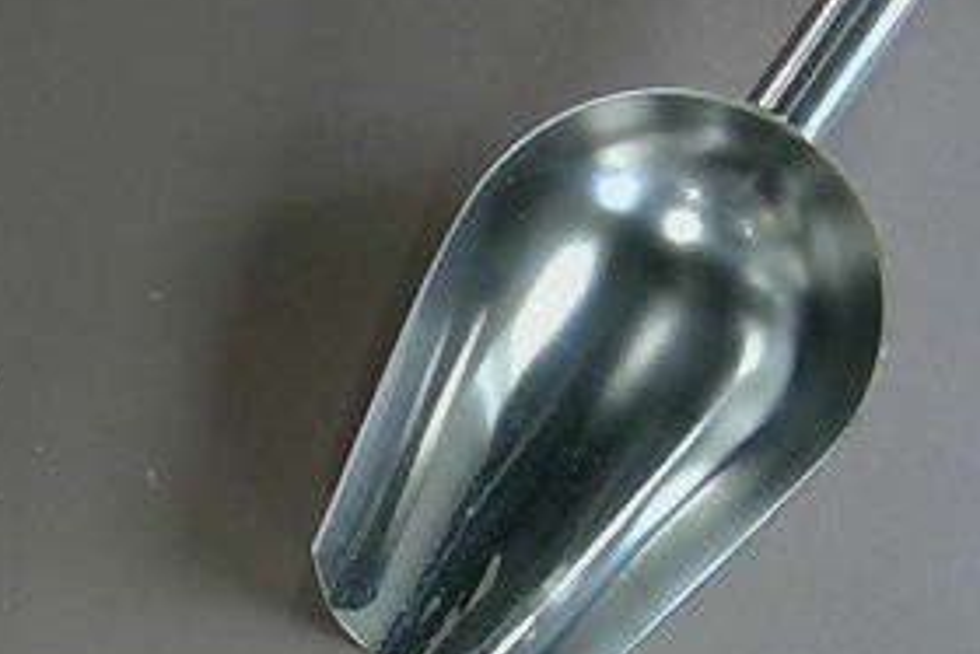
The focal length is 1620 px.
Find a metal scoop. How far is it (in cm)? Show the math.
Pixel: (635, 351)
Edge pixels: (548, 125), (880, 291)
Apparent span = sqrt((880 - 548)^2 + (291 - 125)^2) = 371 px
True span ≈ 7.9 cm
Depth = focal length * true span / apparent span = 1620 * 7.9 / 371 = 34.5 cm
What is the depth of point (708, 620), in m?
0.385
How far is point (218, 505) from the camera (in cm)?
37.7
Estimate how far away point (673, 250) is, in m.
0.360
